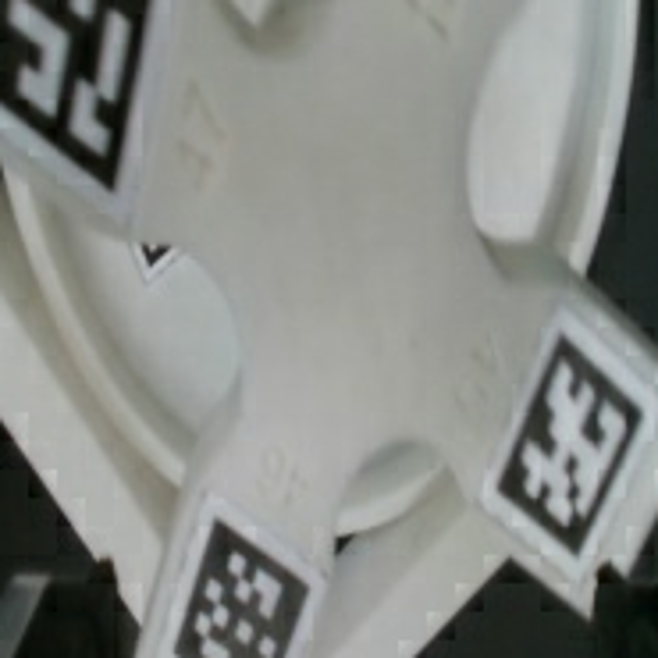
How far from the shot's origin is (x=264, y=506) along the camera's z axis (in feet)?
0.328

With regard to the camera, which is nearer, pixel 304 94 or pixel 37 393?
pixel 304 94

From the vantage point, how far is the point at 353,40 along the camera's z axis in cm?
8.3

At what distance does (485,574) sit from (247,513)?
0.143 meters

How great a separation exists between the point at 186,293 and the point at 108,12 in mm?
130

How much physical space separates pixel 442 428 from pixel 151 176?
0.055 meters

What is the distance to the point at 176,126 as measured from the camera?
8.4 centimetres

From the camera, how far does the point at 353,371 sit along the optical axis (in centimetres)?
9.6

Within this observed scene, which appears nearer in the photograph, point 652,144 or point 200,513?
point 200,513

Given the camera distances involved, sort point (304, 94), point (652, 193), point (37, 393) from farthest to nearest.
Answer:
point (652, 193)
point (37, 393)
point (304, 94)

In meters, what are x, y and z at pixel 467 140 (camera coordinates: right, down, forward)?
(0.022, -0.017, 0.088)

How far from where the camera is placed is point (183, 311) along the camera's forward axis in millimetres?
209

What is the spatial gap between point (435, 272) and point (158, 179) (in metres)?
0.045

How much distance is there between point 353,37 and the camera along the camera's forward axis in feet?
0.272

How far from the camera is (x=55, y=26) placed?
81 millimetres

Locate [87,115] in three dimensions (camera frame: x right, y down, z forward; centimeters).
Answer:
(-3.6, -1.8, 8.3)

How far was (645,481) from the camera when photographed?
0.107 m

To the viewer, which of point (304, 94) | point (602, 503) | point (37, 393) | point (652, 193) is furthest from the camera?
point (652, 193)

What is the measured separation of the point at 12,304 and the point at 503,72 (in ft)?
0.564

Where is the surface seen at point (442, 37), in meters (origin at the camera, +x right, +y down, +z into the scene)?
(0.017, -0.025, 0.084)

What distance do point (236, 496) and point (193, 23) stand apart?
0.045 meters

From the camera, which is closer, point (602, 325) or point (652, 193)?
point (602, 325)

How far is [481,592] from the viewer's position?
256mm
